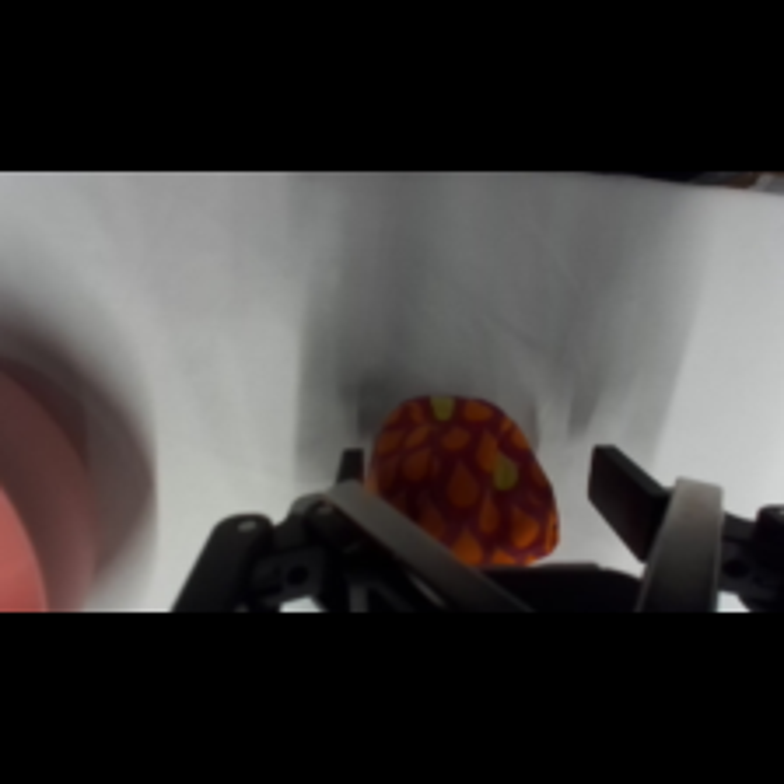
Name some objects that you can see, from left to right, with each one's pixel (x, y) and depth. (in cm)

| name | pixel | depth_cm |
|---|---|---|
| pink bowl | [22, 589] | 17.9 |
| pink bowl | [50, 523] | 12.8 |
| orange patterned bean bag | [467, 474] | 13.4 |

